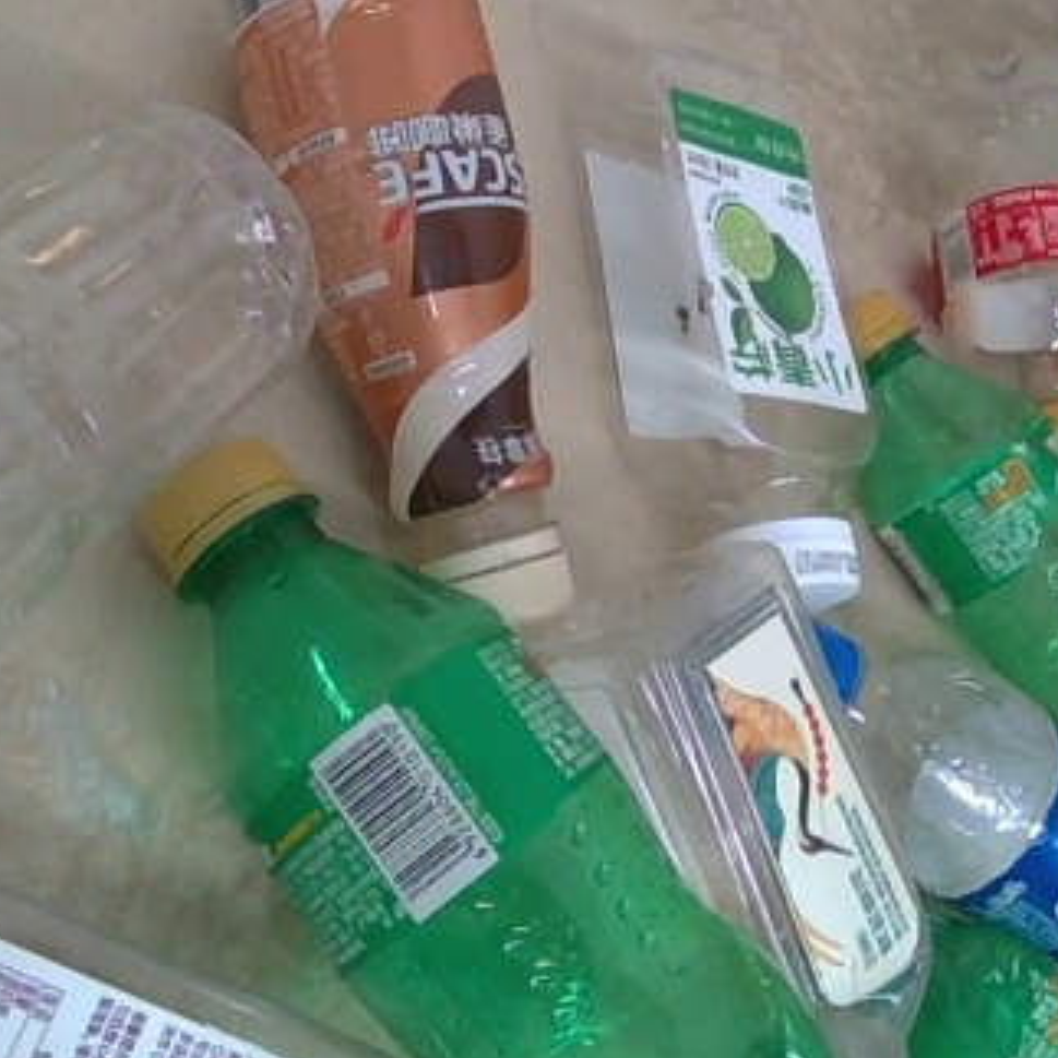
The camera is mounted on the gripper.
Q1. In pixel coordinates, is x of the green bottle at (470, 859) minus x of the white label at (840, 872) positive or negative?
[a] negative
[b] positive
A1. [a]

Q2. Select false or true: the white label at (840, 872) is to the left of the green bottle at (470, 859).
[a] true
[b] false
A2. [b]

